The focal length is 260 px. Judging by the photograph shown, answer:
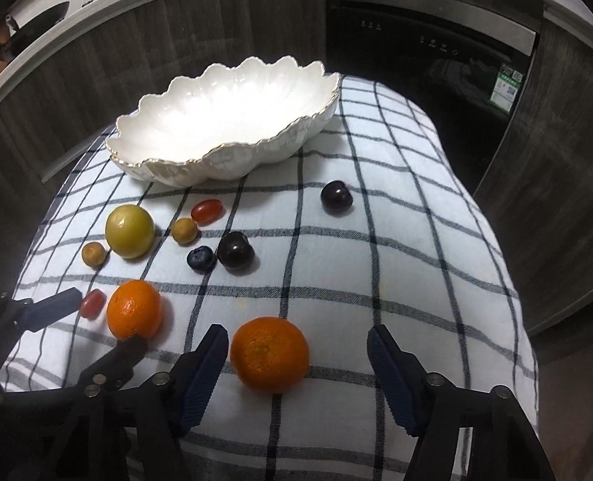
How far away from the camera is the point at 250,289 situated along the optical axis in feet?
0.584

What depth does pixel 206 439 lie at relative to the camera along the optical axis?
0.114 metres

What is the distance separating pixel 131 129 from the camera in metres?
0.268

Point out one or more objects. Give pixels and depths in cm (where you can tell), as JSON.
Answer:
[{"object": "white scalloped bowl", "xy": [227, 139]}, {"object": "checked cloth", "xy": [398, 263], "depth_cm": 18.1}]

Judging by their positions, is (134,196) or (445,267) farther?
(134,196)

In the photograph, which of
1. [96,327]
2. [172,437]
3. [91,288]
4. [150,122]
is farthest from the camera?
[150,122]

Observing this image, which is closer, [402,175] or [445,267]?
[445,267]

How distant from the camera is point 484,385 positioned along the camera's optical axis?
0.360 ft

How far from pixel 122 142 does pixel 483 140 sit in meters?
0.587

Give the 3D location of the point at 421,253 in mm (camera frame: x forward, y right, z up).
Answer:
(183, 97, -9)

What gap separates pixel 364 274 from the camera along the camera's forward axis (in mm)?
179

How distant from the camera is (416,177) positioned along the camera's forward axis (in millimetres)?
233

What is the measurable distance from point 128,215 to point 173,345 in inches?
4.45

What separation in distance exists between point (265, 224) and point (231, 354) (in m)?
0.115

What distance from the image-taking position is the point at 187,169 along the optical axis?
0.630ft

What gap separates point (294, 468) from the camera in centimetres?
10.3

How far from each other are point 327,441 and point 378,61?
71.9cm

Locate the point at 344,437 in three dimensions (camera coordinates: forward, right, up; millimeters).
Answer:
(113, 28, -113)
